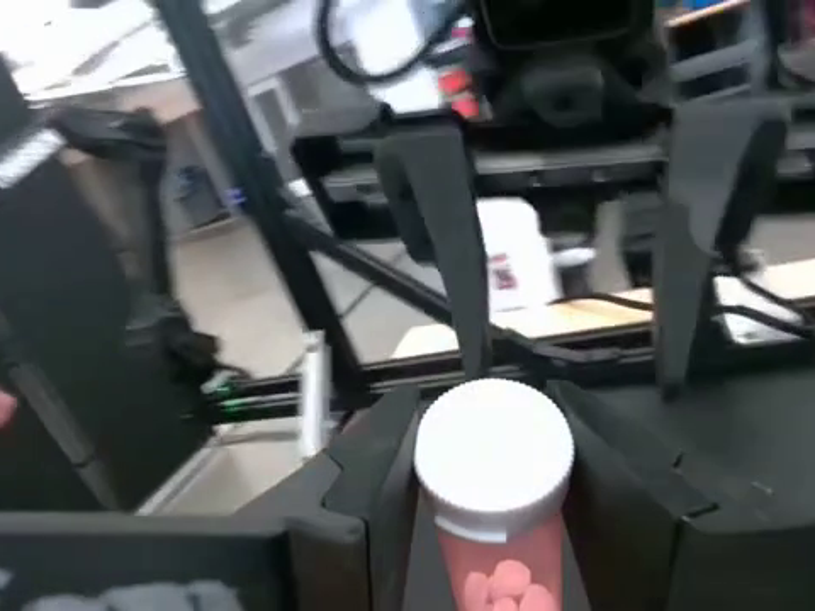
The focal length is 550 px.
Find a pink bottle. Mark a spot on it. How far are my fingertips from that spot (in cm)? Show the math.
Where the fingertips would meet: at (480, 402), depth ≈ 10.9 cm
Pink bottle: at (494, 457), depth ≈ 8.7 cm
Forward = object depth − fingertip depth = 8.7 − 10.9 = -2.2 cm
Right of the fingertips ≈ 0.0 cm
Down from the fingertips ≈ 0.5 cm
Total distance = √(forward² + right² + down²) = √((-2.2)² + 0.0² + 0.5²) = 2.3 cm
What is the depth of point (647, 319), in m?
0.557
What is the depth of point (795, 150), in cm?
16.7
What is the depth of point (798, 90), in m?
0.157
